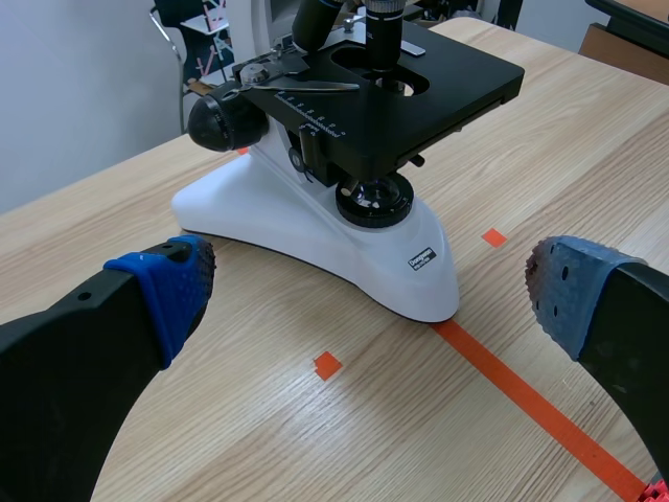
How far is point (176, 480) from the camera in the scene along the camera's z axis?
284 mm

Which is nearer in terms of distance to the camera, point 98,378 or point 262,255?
point 98,378

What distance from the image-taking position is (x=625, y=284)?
0.267 ft

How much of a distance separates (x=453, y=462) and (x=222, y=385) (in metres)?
0.183

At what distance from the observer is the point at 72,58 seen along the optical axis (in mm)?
1182

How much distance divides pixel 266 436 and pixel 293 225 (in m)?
0.170

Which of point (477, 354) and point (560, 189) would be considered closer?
point (477, 354)

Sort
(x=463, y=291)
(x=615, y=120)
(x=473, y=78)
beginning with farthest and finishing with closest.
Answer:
(x=615, y=120), (x=463, y=291), (x=473, y=78)

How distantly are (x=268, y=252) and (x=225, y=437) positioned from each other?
0.584 feet

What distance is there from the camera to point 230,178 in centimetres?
39.3

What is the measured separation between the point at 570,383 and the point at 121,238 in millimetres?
445

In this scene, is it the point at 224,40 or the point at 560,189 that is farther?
the point at 224,40

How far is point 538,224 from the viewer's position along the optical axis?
423 mm

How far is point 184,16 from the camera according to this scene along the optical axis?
1166mm

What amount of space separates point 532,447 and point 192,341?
0.911ft

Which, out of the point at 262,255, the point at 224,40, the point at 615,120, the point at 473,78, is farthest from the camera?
the point at 224,40

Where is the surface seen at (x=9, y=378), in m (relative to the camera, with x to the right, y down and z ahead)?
(-0.047, 0.017, 0.059)

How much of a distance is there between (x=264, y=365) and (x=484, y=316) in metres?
0.192

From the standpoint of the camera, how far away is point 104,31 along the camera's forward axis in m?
1.207

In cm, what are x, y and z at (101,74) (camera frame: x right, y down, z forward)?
(-72.9, -56.8, 125.6)

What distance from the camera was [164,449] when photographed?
11.75 inches

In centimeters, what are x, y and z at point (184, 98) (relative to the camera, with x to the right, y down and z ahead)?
(-49.2, -51.2, 131.0)

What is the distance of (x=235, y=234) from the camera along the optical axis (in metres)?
0.398
